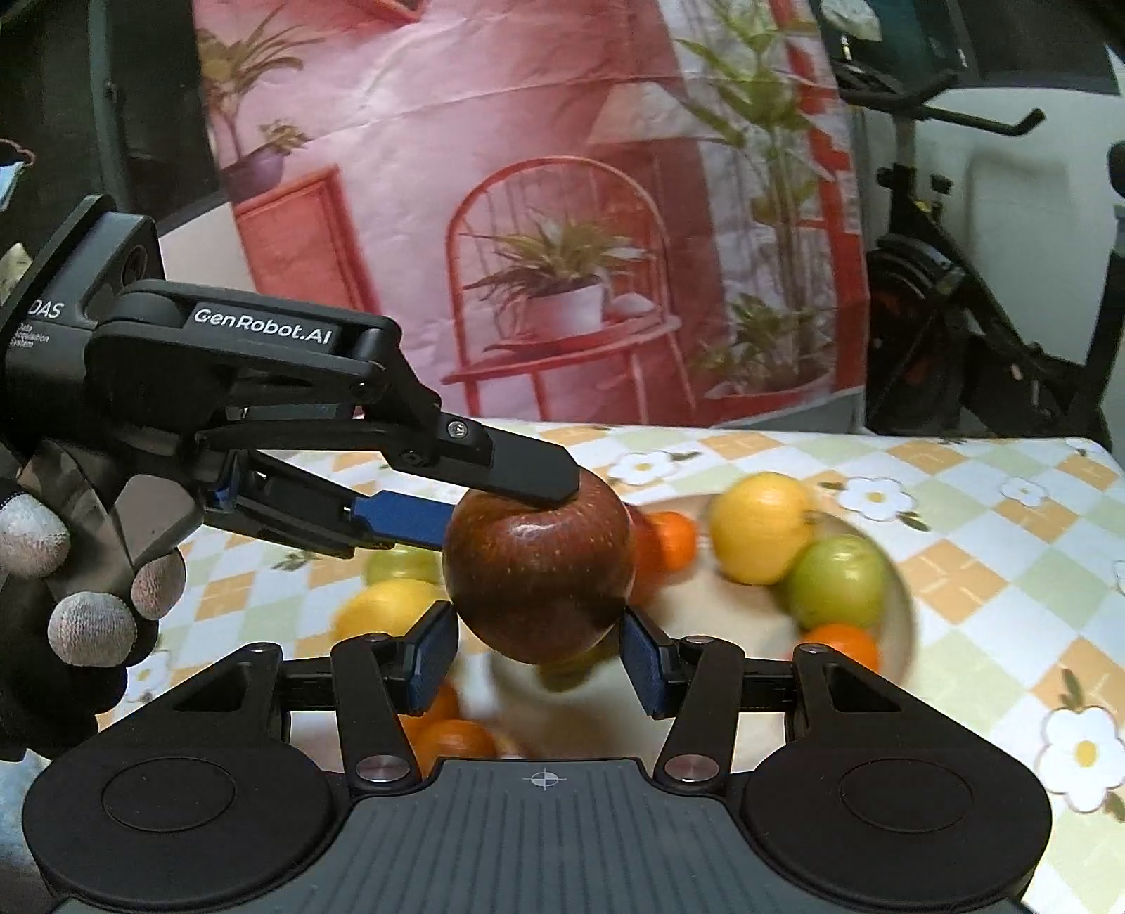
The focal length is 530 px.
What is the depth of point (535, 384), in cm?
95.5
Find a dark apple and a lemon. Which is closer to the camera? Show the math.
Dark apple: at (536, 582), depth ≈ 12.4 cm
Lemon: at (759, 522), depth ≈ 22.1 cm
Compare the depths: 12.4 < 22.1
Closer: dark apple
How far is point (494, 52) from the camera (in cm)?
66.2
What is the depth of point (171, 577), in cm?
12.9
